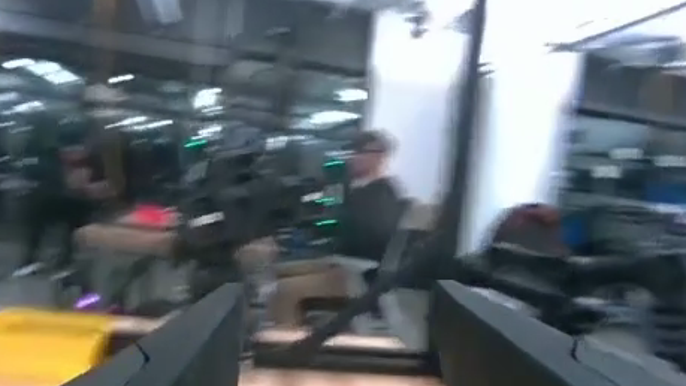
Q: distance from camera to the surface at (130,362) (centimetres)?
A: 6.4 cm
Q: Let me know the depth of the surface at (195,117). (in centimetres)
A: 449.3 cm
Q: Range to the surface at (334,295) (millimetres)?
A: 2416 mm
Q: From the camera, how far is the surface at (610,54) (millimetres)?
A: 4871 mm
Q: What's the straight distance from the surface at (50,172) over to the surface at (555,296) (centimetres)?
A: 444.8 cm
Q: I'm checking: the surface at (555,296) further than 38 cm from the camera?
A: yes
